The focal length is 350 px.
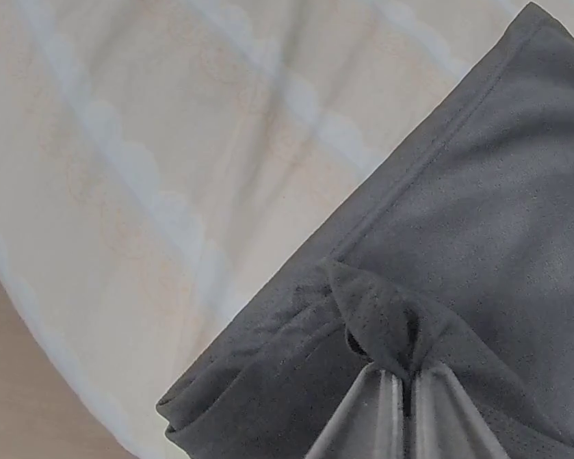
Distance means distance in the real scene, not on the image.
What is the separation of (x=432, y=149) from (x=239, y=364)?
0.115 meters

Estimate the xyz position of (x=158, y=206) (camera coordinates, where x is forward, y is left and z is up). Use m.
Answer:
(0.146, 0.052, 0.008)

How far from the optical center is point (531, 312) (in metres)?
0.127

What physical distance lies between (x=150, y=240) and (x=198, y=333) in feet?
0.130

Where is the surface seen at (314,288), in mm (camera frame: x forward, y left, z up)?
(127, -9, -21)

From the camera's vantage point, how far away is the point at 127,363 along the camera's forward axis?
13.7cm

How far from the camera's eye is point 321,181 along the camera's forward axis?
0.145 metres

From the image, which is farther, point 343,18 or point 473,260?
point 343,18

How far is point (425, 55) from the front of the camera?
0.518 feet

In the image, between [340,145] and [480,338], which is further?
[340,145]

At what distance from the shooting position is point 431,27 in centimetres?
16.2

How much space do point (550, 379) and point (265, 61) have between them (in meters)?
0.191

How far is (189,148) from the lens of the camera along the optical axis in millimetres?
150

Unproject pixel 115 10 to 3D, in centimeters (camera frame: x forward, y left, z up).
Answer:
(16.5, 9.6, 10.6)

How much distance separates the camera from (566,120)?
14.1 centimetres

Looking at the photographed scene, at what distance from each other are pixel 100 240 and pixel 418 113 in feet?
0.481

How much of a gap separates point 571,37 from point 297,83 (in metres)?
0.171

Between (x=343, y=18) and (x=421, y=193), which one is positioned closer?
(x=421, y=193)

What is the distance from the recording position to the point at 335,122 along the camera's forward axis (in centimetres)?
15.1

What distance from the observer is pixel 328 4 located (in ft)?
0.541

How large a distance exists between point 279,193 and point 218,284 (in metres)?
0.042
